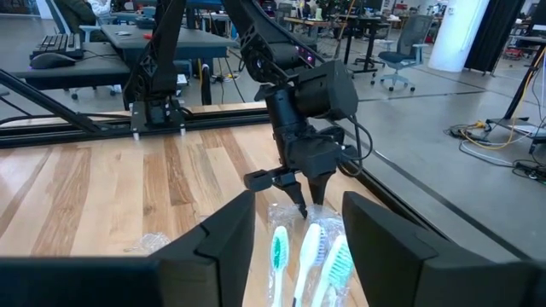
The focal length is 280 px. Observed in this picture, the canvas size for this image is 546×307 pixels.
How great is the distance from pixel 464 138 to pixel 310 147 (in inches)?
131.45

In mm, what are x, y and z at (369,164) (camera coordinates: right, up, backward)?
(842, -84, -2409)

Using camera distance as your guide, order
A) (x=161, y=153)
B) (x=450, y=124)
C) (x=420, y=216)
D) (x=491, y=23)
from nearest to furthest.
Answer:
1. (x=420, y=216)
2. (x=161, y=153)
3. (x=450, y=124)
4. (x=491, y=23)

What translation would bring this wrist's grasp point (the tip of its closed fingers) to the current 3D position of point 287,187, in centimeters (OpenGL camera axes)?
(1.1, -3.1, -31.0)

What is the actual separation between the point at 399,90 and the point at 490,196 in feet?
8.962

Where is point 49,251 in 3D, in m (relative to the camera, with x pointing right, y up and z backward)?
(-0.297, -0.129, -0.365)

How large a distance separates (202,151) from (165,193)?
16.2 centimetres

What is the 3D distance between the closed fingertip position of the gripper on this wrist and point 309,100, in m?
0.277

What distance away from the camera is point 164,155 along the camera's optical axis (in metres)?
0.598

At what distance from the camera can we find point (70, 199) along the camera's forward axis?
45.7 cm

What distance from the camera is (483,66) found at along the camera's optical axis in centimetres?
549.1

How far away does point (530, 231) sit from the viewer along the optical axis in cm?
178.5

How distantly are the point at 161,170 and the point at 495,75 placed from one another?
6.972m

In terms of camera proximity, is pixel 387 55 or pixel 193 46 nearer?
pixel 193 46

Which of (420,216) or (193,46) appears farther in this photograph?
(193,46)

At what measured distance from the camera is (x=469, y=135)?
3.051m

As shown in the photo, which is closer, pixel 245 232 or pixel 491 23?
pixel 245 232

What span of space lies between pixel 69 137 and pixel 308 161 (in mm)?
563

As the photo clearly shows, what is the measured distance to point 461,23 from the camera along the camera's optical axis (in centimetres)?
509.7

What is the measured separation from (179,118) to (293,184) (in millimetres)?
406

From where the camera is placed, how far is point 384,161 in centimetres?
244.6

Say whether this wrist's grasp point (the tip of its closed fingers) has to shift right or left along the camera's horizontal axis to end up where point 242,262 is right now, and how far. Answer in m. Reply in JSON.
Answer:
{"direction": "left", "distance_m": 0.020}

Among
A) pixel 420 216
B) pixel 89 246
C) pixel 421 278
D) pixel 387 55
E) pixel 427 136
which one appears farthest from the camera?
pixel 387 55

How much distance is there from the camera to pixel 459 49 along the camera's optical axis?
528.6 cm

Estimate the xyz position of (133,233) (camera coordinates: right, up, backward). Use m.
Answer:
(-0.203, -0.115, -0.402)

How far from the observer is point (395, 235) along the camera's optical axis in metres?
0.069

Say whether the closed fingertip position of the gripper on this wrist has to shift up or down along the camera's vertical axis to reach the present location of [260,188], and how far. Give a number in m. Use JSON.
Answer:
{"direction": "down", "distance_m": 0.031}
